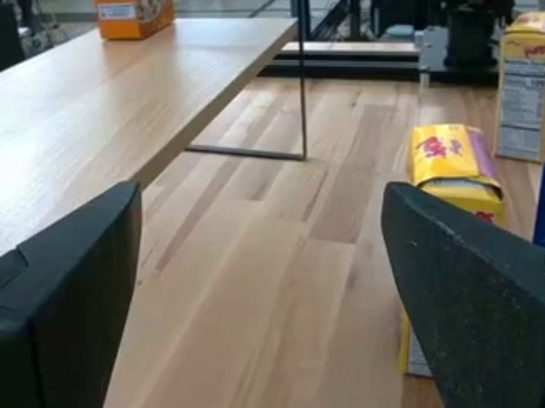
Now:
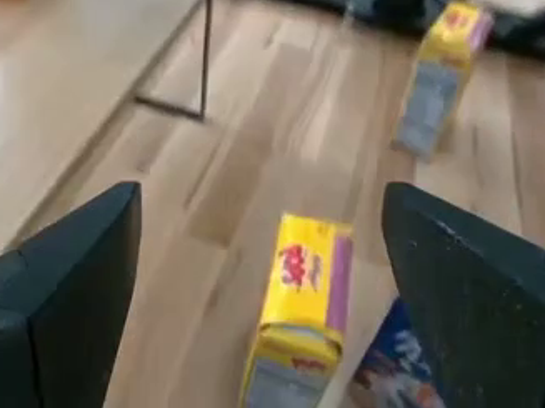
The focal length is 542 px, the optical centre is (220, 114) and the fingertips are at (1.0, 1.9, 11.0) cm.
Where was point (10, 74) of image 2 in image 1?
[125, 85]
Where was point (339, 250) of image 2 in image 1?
[473, 137]
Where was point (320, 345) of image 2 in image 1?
[476, 191]
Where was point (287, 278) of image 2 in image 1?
[430, 154]
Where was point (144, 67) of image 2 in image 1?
[245, 69]
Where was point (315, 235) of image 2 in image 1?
[447, 130]
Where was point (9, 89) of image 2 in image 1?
[123, 94]
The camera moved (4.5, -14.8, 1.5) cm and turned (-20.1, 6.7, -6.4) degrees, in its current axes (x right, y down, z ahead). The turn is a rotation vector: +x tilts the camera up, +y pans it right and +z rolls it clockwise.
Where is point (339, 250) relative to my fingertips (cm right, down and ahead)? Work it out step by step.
In image 1: (473, 137)
Lens distortion: small
With the camera's turn undone = (473, 137) rotated by (20.1, -6.7, 6.4) degrees = (414, -30)
Shift in y = -30 − 250 = -280 px
Pixels from centre = -30 − 114 = -144 px
Depth = (focal length × move down − pixels from centre × move ahead) / shift = (542 × (-14.8) − (-144) × 1.5) / (-280) = (-8021.6 − (-216)) / (-280) = -7805.6 / (-280) = 27.9 cm
Right of the camera = (x − centre x) × depth / focal length = (339 − 220) × 27.9 / 542 = 6.1 cm
Down from the camera = (y − centre y) × depth / focal length = (250 − 114) × 27.9 / 542 = 7.0 cm
From the fingertips = (right, down, depth) − fingertips = (6.1, 7.0, 27.9) − (1.0, 1.9, 11.0) = (5.1, 5.1, 16.9) cm
Between the fingers? no
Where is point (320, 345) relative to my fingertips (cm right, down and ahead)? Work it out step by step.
In image 1: (476, 191)
Lens distortion: small
With the camera's turn undone = (476, 191) rotated by (20.1, -6.7, 6.4) degrees = (403, 24)
Shift in y = 24 − 345 = -321 px
Pixels from centre = 24 − 114 = -90 px
Depth = (focal length × move down − pixels from centre × move ahead) / shift = (542 × (-14.8) − (-90) × 1.5) / (-321) = (-8021.6 − (-135)) / (-321) = -7886.6 / (-321) = 24.6 cm
Right of the camera = (x − centre x) × depth / focal length = (320 − 220) × 24.6 / 542 = 4.5 cm
Down from the camera = (y − centre y) × depth / focal length = (345 − 114) × 24.6 / 542 = 10.5 cm
From the fingertips = (right, down, depth) − fingertips = (4.5, 10.5, 24.6) − (1.0, 1.9, 11.0) = (3.5, 8.6, 13.6) cm
Between the fingers? no
